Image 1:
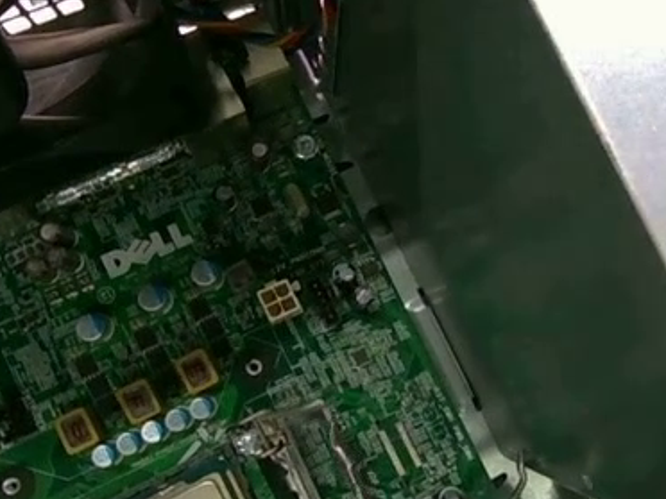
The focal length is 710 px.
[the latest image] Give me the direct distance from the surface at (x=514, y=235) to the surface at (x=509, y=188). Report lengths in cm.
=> 1.1 cm
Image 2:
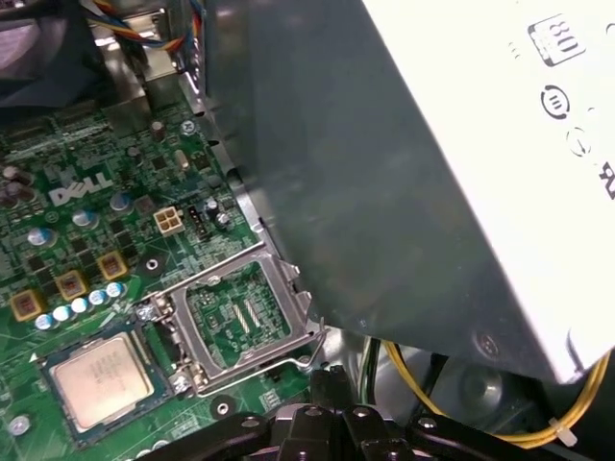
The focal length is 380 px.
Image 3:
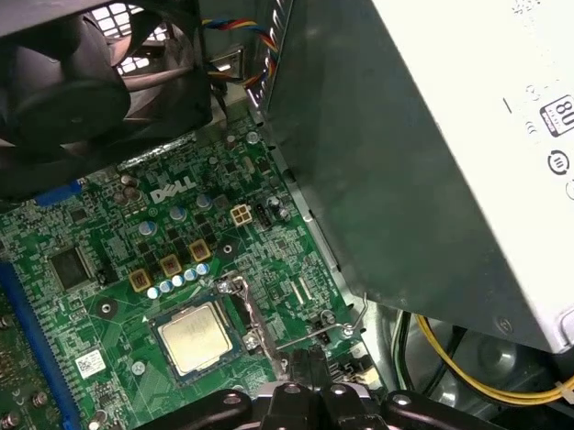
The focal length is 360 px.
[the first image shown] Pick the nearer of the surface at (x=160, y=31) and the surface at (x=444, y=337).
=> the surface at (x=160, y=31)
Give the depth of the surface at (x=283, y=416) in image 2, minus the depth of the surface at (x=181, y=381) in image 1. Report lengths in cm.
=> -10.8 cm
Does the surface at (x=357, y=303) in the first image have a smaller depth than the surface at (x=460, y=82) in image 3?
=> no
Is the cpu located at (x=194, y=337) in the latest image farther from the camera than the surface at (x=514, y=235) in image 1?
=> yes
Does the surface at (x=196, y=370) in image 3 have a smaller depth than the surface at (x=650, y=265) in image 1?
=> no
